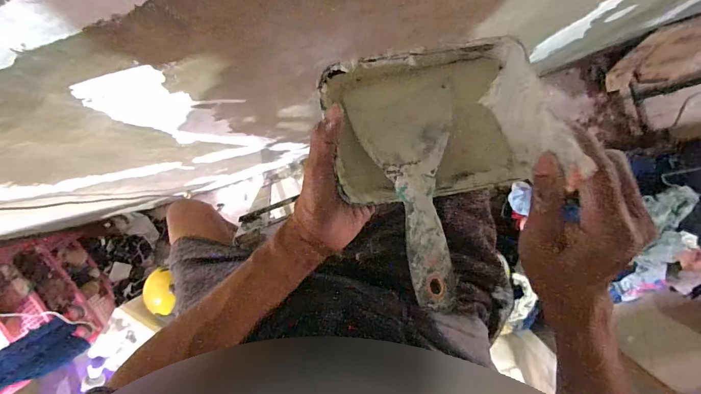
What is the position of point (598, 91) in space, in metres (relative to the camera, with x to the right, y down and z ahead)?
(1.351, -0.576, 2.043)

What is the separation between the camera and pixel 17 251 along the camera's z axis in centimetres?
168.6

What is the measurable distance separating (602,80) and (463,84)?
84.95 inches

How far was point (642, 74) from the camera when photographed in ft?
6.570

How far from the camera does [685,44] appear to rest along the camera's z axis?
1.881m

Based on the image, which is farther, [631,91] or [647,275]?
[631,91]

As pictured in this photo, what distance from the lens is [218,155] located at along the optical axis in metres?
1.263

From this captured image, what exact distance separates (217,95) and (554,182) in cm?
58.1

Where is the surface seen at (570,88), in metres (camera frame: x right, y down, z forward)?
(1.155, -0.573, 1.973)

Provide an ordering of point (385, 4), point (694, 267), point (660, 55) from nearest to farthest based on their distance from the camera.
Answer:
point (385, 4)
point (694, 267)
point (660, 55)

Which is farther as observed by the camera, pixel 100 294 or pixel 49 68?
pixel 100 294

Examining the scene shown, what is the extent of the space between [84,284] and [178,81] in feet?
6.587

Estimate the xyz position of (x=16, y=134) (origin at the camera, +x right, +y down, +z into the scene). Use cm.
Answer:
(-49.1, -9.2, 55.2)

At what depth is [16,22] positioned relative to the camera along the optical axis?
0.304 meters

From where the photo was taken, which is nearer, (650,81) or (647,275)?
(647,275)

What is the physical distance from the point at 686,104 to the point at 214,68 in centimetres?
263.1

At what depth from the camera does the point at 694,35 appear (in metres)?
1.818

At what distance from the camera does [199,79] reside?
1.839ft

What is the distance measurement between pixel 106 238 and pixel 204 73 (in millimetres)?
1946

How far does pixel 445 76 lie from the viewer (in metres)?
0.333

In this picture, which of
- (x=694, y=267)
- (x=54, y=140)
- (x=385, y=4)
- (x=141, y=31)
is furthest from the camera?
(x=694, y=267)

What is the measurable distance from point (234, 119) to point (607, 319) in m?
0.805

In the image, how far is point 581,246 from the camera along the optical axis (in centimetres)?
22.8
